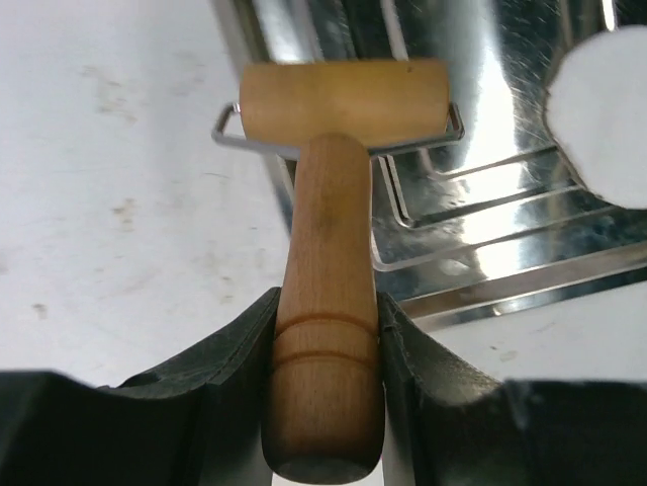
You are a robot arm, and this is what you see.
Tell me the distance from the camera to the wooden roller at pixel 344,100. Answer in millimeters. Leave out the unit.
=> 177
How far off is the spot at pixel 418,109 from whoever took this picture in millimeters? Leave out the unit.
=> 175
Camera-to-steel tray at pixel 567,273 range in millimeters? Leave out the unit.
=> 254
